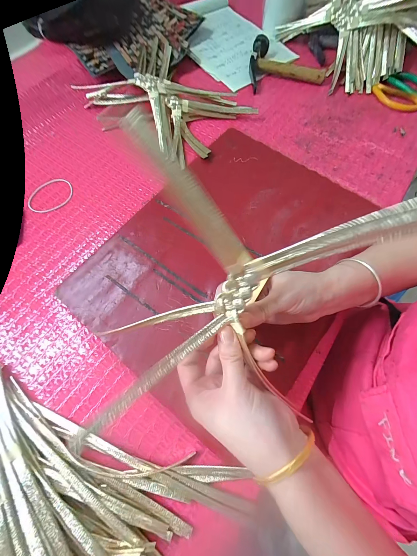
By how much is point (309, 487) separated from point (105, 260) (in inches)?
12.52

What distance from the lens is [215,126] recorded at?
45.1 cm

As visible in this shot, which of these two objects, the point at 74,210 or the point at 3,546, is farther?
the point at 74,210

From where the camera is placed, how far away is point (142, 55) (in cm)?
48.7

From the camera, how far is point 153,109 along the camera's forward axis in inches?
17.09

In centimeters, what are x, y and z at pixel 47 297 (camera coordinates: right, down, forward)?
(-22.2, 2.8, 32.9)

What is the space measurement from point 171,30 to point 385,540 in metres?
0.826

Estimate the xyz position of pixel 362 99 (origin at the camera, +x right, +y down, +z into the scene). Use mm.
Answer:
(301, -347, 456)

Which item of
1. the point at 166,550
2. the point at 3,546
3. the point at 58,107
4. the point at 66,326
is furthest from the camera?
the point at 58,107

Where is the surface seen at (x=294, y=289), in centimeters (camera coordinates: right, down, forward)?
(7.4, 1.0, 19.6)

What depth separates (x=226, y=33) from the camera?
1.824 feet

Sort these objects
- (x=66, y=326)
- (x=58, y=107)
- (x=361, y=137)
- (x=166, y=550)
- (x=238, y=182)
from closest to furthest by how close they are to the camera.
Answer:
(x=166, y=550)
(x=66, y=326)
(x=238, y=182)
(x=361, y=137)
(x=58, y=107)

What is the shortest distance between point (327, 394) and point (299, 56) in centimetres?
68.1

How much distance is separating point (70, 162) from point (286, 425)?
20.06 inches

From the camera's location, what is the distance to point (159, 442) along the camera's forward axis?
257 mm

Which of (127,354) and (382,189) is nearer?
(127,354)

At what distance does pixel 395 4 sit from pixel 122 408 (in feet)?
2.505

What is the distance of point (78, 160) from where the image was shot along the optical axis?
43.3cm

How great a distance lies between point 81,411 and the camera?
10.71 inches

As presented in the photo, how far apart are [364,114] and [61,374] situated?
0.662m

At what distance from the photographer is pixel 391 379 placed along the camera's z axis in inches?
8.34

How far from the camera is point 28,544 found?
19.5 centimetres

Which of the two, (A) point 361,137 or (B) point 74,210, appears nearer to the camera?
(B) point 74,210
